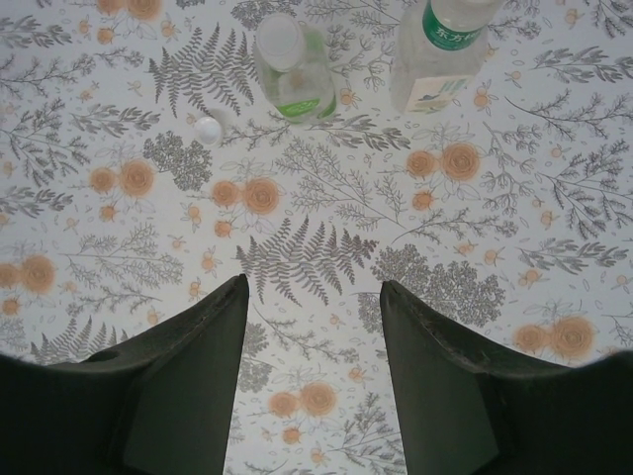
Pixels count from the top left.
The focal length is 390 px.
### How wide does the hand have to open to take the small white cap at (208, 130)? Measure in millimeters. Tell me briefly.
Just about 31 millimeters.

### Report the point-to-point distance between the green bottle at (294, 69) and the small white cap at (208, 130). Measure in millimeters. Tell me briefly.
My estimate is 173 millimeters.

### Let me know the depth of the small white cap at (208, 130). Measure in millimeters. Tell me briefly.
Close to 425 millimeters.

